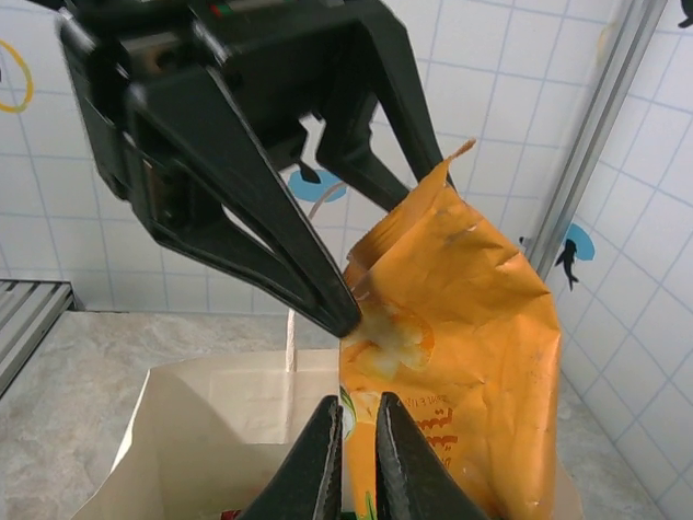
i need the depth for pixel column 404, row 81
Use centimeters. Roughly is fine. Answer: 14
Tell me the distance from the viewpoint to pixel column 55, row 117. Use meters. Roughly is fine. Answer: 0.52
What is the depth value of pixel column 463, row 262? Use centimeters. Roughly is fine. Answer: 10
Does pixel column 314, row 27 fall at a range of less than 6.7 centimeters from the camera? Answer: No.
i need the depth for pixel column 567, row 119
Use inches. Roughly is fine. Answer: 23
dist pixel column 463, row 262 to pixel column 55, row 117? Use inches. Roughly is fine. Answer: 24
